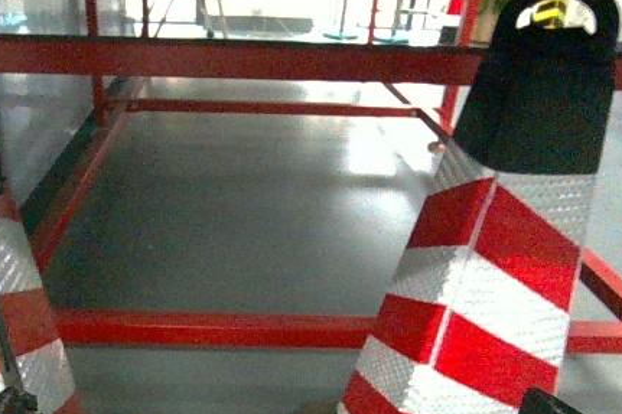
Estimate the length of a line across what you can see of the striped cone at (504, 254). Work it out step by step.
True size ≈ 16.0 cm
Opposite edges: (413, 232), (577, 273)
Apparent size = √((577 - 413)² + (273 - 232)²) = 169 px
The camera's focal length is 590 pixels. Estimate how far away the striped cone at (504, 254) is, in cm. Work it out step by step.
Distance from the camera = focal length · true size / apparent size = 590 · 16.0 / 169 = 55.9 cm
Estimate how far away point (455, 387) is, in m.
0.595
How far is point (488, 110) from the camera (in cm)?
52.1
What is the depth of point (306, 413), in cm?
94.1
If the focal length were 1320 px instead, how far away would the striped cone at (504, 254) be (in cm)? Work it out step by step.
Distance from the camera = focal length · true size / apparent size = 1320 · 16.0 / 169 = 125.0 cm
